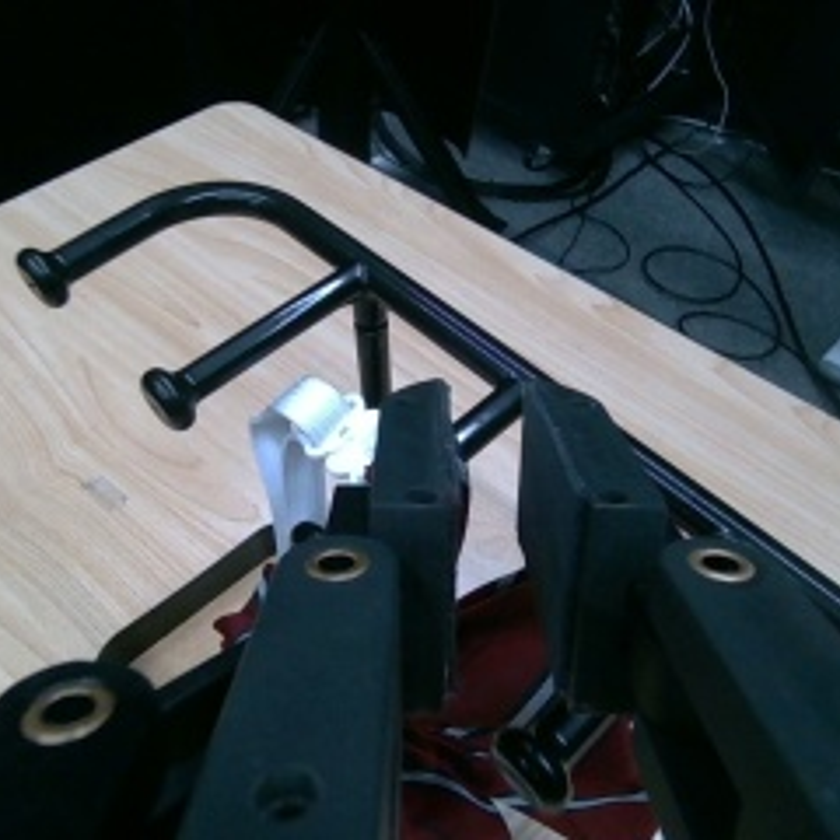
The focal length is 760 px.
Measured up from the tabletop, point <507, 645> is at 0.118 metres.
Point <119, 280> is 0.000 metres above the tabletop.
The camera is 0.294 metres above the tabletop.
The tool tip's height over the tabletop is 0.203 metres.
